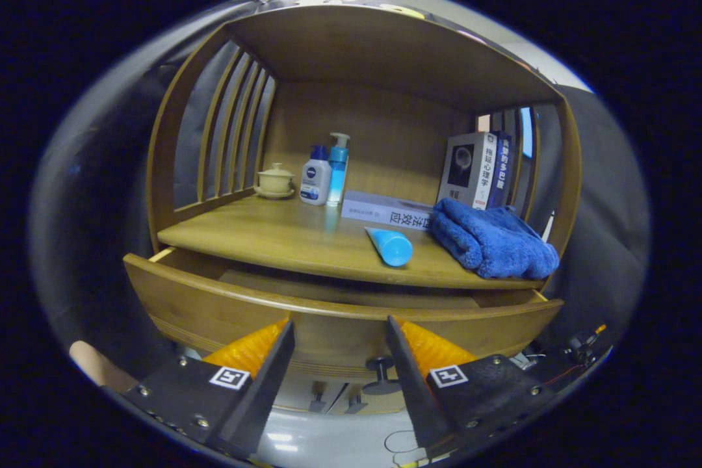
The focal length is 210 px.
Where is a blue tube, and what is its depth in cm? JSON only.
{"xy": [390, 246], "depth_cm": 19.6}
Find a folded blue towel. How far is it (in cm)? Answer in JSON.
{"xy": [490, 242], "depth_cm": 19.8}
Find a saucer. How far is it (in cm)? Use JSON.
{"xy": [274, 195], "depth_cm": 40.6}
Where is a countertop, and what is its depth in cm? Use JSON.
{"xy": [287, 237], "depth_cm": 23.5}
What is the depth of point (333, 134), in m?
0.421
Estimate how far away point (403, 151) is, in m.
0.482
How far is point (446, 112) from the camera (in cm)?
43.2
